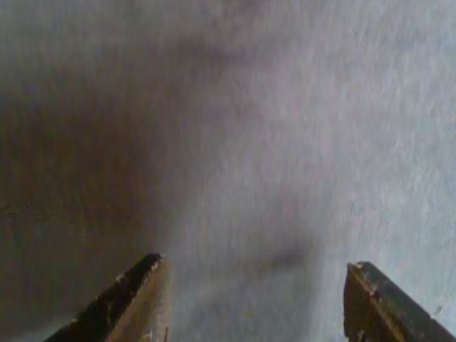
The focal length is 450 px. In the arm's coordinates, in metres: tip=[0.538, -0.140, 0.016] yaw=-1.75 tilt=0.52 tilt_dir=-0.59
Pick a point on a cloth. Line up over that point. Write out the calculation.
Cloth: pixel (280, 77)
Going straight down, the gripper lands at: (239, 251)
Error right in the image: about 0.010 m
Error up in the image: about 0.046 m
Image right, in the arm's axes = (cos(yaw), sin(yaw)) = (cos(-1.75), sin(-1.75)) = (-0.178, -0.984)
Image up, in the arm's axes = (-sin(yaw), cos(yaw)) = (0.984, -0.178)
Move = error right * image right + error up * image up = 0.010 * (-0.178, -0.984) + 0.046 * (0.984, -0.178) = (0.043, -0.018) m
Goal = tip + move = (0.538, -0.140) + (0.043, -0.018) = (0.581, -0.158) m
Distance to move = sqrt(0.043^2 + (-0.018)^2) = 0.047 m
Lined up to begin with (within 0.02 m)? 0.047 >= 0.02, so no
